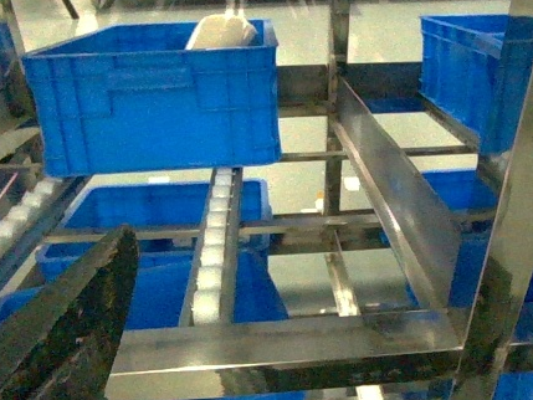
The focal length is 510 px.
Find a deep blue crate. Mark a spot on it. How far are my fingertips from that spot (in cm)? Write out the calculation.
Where the fingertips would meet: at (352, 246), depth ≈ 10.0 cm
Deep blue crate: at (153, 93), depth ≈ 62.8 cm
Ahead = object depth - fingertip depth = 62.8 - 10.0 = 52.8 cm
Right of the fingertips ≈ -20.1 cm
Down from the fingertips ≈ -7.0 cm
Total distance = √(ahead² + right² + down²) = √(52.8² + (-20.1)² + (-7.0)²) = 56.9 cm
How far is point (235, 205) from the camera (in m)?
0.62
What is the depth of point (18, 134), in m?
0.98
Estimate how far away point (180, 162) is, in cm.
67.0
